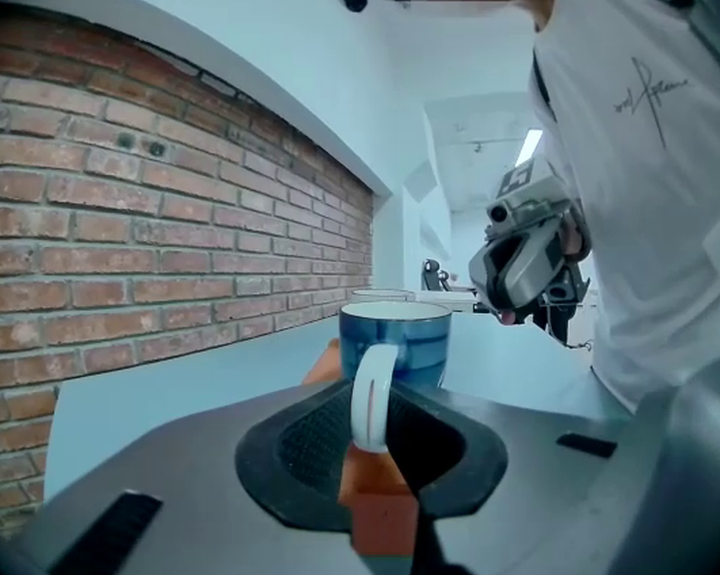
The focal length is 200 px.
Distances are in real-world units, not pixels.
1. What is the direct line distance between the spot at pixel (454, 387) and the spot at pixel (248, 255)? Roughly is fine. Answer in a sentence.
Measured in 3D, the distance from the spot at pixel (454, 387) to the spot at pixel (248, 255) is 22 in.
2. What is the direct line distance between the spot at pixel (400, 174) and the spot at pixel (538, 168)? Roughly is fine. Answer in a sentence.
Measured in 3D, the distance from the spot at pixel (400, 174) to the spot at pixel (538, 168) is 43 in.
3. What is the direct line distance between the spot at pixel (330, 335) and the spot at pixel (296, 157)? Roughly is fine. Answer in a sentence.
Measured in 3D, the distance from the spot at pixel (330, 335) to the spot at pixel (296, 157) is 24 in.
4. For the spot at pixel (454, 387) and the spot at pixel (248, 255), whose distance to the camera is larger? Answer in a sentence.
Given the spot at pixel (454, 387) and the spot at pixel (248, 255), the farther one from the lens is the spot at pixel (248, 255).
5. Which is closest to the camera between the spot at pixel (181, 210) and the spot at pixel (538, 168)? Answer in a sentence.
Looking at the spot at pixel (181, 210) and the spot at pixel (538, 168), what sits nearer the lens is the spot at pixel (538, 168).
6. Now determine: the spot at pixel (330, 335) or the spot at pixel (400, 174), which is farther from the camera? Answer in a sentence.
Of the spot at pixel (330, 335) and the spot at pixel (400, 174), the one with the larger depth is the spot at pixel (400, 174).
